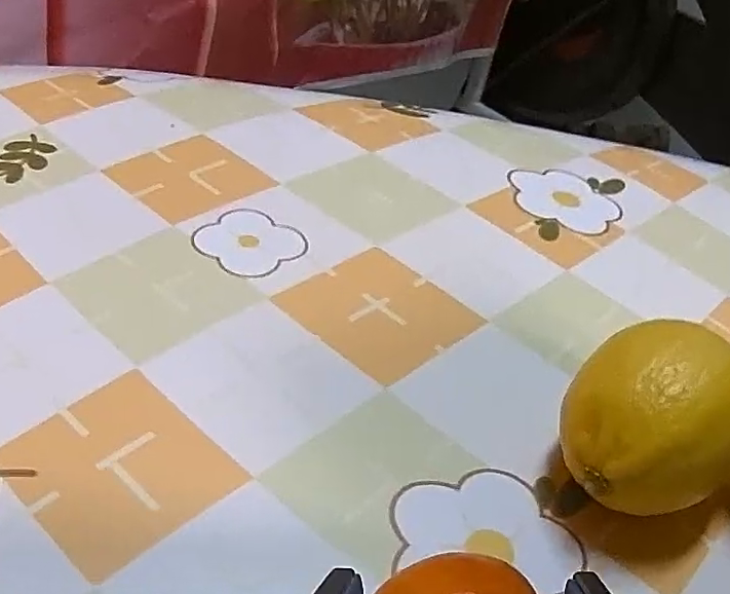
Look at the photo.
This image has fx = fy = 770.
Let me know the depth of the point at (366,333). (Unit: cm)

26.4 cm

Identify the one closer to the camera: the point at (521,227) or the checked floral tablecloth at (84,350).

the checked floral tablecloth at (84,350)

Between the checked floral tablecloth at (84,350) and the point at (193,34), what's the distance? (Unit: cm)

70.9 cm

